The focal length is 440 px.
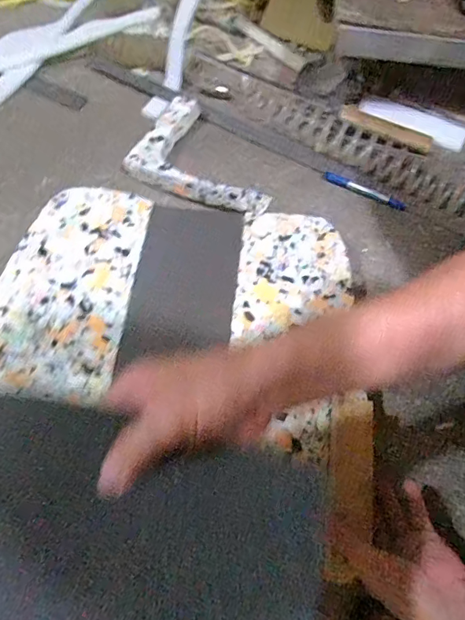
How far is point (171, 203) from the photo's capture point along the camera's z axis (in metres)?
0.689

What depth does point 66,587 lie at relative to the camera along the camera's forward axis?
0.444 meters

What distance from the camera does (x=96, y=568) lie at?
0.456m

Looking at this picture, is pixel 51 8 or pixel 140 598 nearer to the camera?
pixel 140 598

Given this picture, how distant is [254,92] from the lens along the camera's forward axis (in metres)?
0.774

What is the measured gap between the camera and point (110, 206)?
2.009ft

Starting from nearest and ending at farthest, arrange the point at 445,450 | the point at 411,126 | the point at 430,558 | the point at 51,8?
the point at 430,558 → the point at 445,450 → the point at 411,126 → the point at 51,8

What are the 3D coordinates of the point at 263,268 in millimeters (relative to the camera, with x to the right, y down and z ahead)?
(41, -54, 573)

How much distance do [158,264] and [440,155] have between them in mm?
511

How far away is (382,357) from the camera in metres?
0.277

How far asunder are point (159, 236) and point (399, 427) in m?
0.386

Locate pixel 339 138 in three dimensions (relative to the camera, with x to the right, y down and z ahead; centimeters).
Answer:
(17.4, -27.9, 71.2)

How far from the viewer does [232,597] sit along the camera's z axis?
17.90 inches

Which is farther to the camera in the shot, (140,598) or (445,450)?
(445,450)

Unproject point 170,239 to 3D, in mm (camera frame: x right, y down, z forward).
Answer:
(-83, -94, 583)

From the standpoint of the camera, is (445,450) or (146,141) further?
(146,141)

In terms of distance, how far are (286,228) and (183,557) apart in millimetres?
419

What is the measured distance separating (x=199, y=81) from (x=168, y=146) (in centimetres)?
16.2

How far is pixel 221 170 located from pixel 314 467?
1.588ft

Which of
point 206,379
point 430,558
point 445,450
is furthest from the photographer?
point 445,450

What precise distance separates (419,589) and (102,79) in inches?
34.44

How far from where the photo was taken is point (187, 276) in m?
0.576

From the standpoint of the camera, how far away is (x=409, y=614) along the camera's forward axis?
34.8 cm
